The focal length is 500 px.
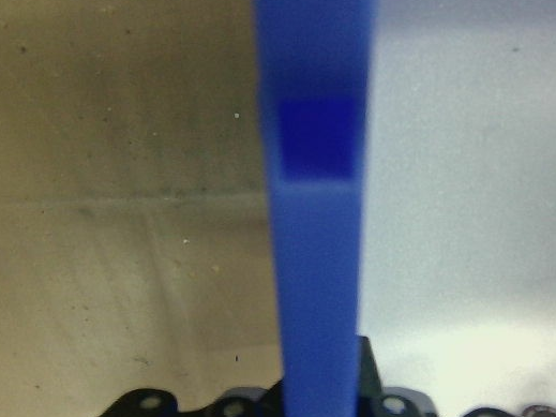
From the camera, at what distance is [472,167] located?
18.8 cm

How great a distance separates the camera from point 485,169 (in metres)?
0.188

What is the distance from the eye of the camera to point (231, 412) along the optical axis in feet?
0.365

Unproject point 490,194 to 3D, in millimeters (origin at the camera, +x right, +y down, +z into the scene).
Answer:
(83, -5, 193)

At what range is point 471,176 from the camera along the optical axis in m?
0.190

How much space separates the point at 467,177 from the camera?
0.190 metres

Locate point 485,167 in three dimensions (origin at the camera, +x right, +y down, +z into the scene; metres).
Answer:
(0.079, -0.016, 0.188)

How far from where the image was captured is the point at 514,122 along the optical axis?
18.0cm

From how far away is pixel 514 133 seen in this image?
18.1 cm

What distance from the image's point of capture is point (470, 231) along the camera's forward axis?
203 millimetres

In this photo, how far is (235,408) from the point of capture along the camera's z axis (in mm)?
112
